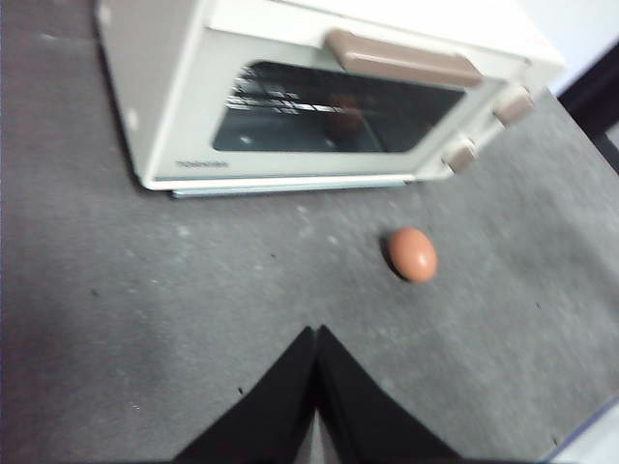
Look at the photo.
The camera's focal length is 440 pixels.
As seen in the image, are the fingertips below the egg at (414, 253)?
Yes.
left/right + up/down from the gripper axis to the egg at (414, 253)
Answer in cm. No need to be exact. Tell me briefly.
Go 10 centimetres right and 10 centimetres down.
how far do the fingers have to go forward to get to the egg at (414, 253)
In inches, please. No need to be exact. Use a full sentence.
Along where the gripper points, the separation between its tips and the egg at (414, 253) is 12 inches.
